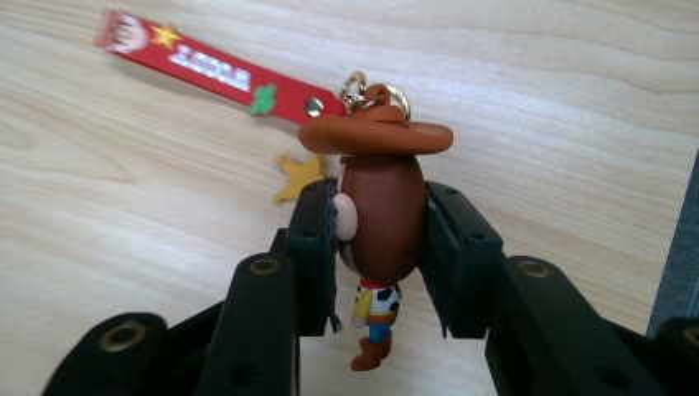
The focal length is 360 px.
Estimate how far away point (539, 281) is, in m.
0.067
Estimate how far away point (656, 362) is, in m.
0.061
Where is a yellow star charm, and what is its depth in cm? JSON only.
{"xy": [302, 172], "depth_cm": 15.2}
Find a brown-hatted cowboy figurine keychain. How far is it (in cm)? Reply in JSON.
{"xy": [379, 202], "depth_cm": 8.9}
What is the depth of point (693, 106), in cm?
15.0
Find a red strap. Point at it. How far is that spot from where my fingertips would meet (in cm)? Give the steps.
Where the fingertips would meet: at (377, 218), depth ≈ 11.2 cm
Red strap: at (147, 43), depth ≈ 14.4 cm
Forward = object depth − fingertip depth = 14.4 − 11.2 = 3.2 cm
Right of the fingertips ≈ -9.0 cm
Down from the fingertips ≈ -6.9 cm
Total distance = √(forward² + right² + down²) = √(3.2² + (-9.0)² + (-6.9)²) = 11.8 cm
